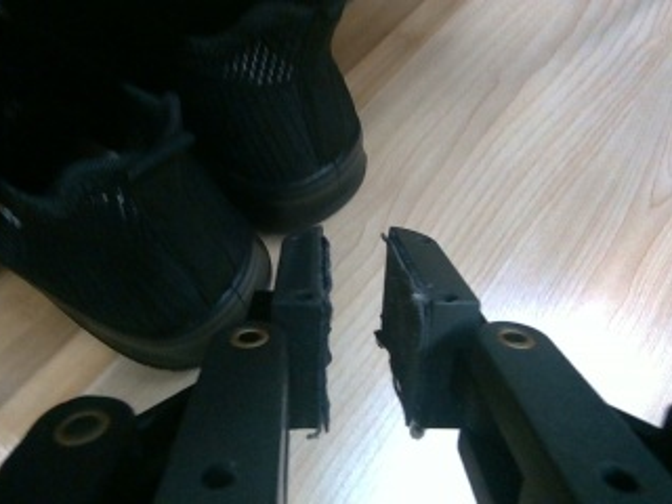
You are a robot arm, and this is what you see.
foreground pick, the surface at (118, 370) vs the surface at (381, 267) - The surface at (118, 370).
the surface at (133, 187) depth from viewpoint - 15 cm.
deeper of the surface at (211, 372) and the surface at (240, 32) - The surface at (240, 32).
